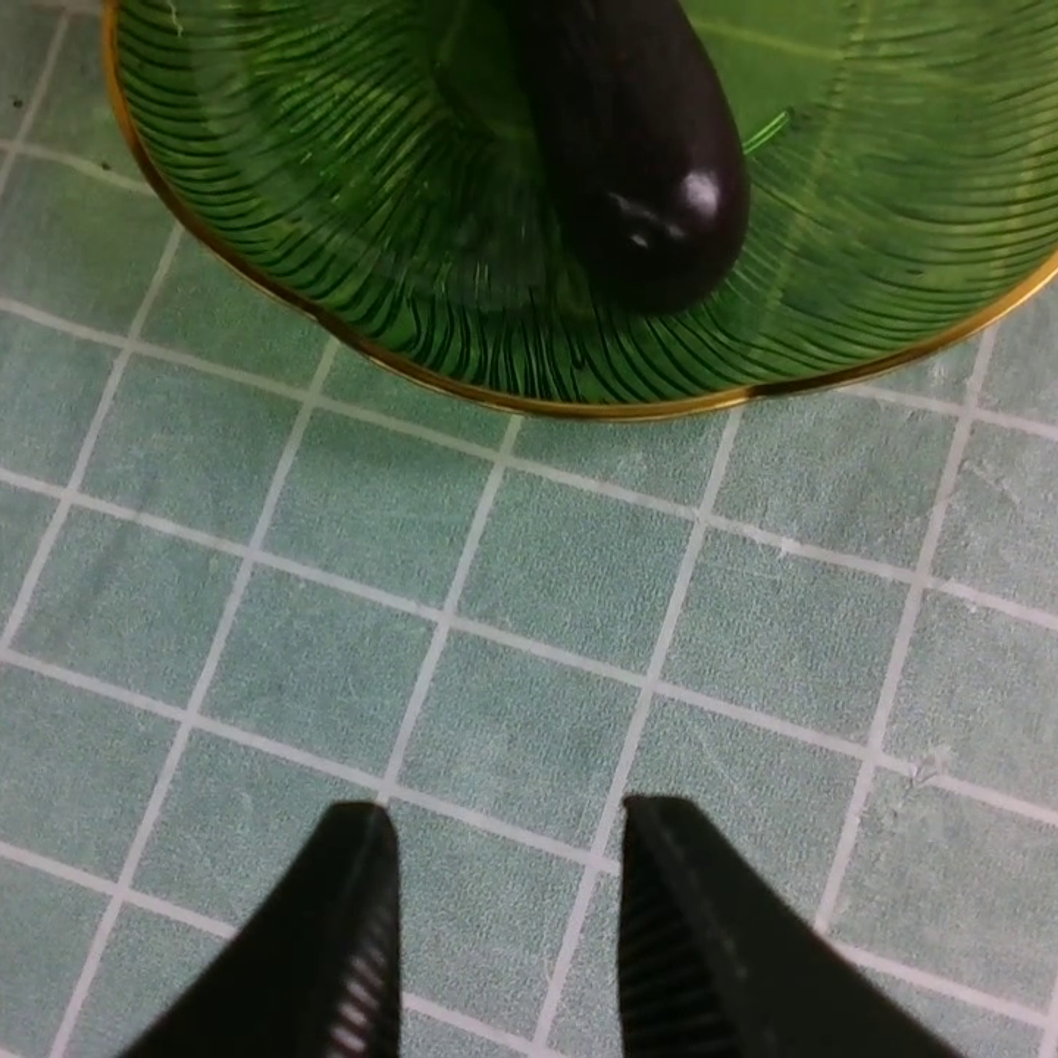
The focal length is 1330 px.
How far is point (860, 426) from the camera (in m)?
0.298
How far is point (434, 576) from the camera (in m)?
0.299
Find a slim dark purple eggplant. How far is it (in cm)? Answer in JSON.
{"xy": [631, 115], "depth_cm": 28.1}
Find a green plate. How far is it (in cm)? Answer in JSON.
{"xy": [324, 119], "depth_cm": 32.9}
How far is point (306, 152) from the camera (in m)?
0.325
